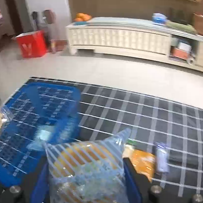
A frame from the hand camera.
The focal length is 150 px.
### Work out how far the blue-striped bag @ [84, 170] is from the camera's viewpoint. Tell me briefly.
About 9.1cm.

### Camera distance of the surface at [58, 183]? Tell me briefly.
Roughly 8.9cm from the viewpoint.

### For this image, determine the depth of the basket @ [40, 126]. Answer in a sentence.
Its depth is about 39.7cm.

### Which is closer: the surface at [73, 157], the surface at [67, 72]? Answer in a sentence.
The surface at [73, 157] is in front.

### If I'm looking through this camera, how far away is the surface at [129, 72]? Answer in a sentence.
It's roughly 145.3cm from the lens.

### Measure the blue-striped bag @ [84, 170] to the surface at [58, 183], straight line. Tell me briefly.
Roughly 2.1cm.

